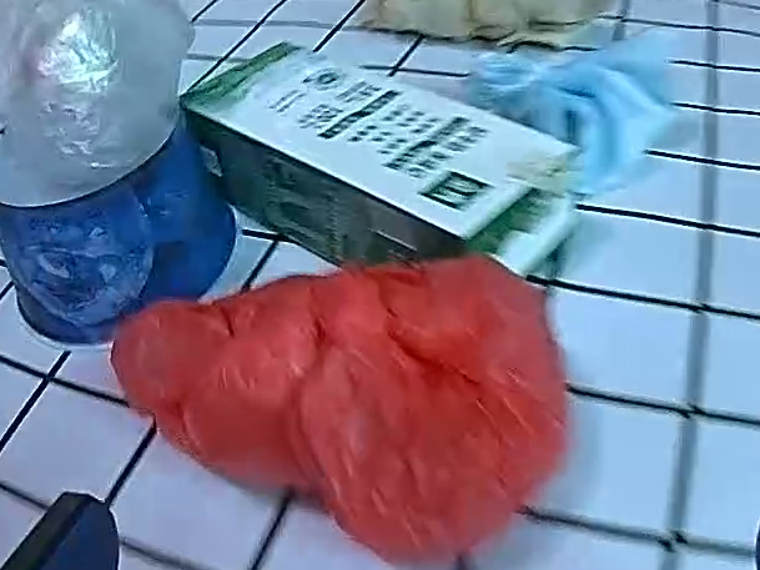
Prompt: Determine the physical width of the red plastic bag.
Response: 0.055 m

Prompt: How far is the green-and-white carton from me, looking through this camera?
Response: 0.214 m

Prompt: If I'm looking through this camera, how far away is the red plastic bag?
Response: 0.150 m

